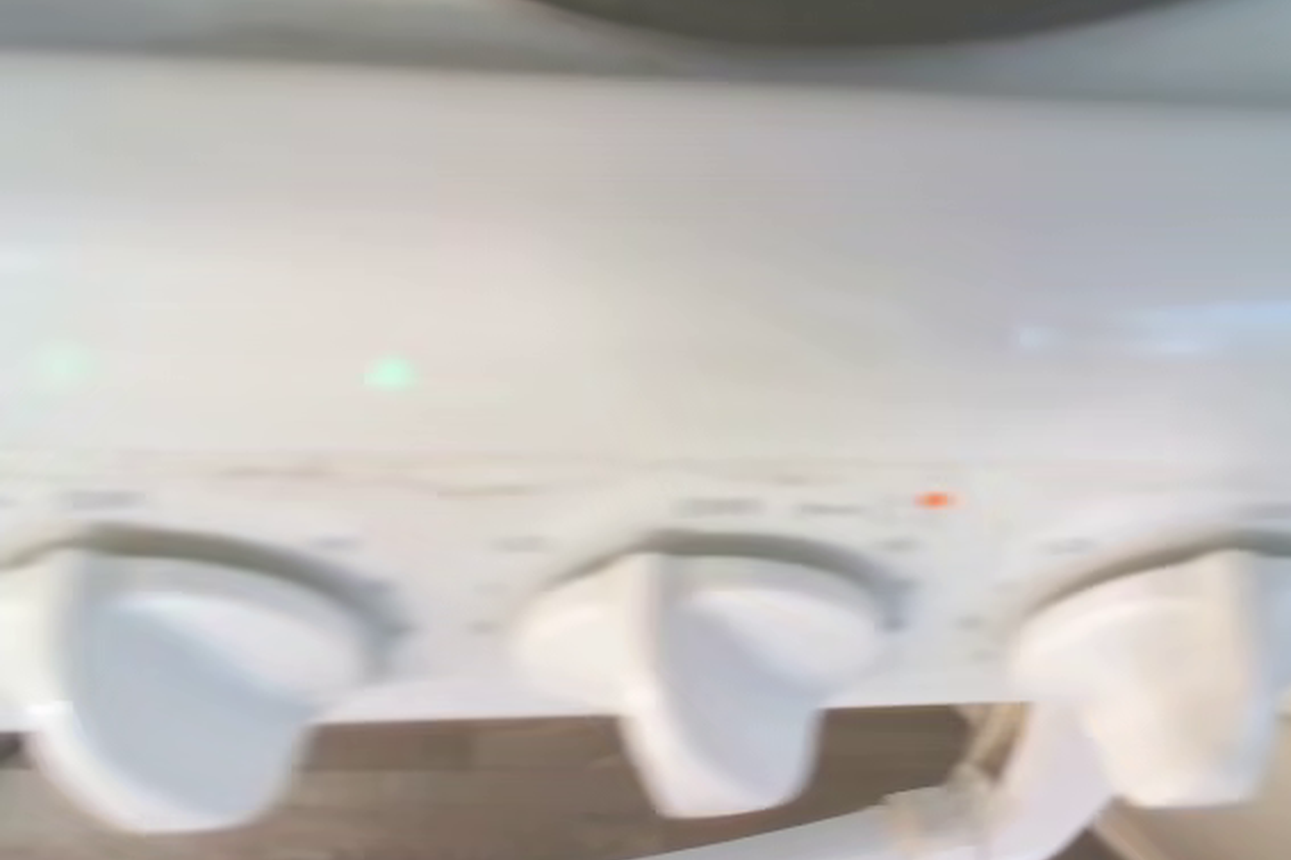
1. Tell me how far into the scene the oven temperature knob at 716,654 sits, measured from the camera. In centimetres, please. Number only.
17
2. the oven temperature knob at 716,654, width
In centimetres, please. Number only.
4
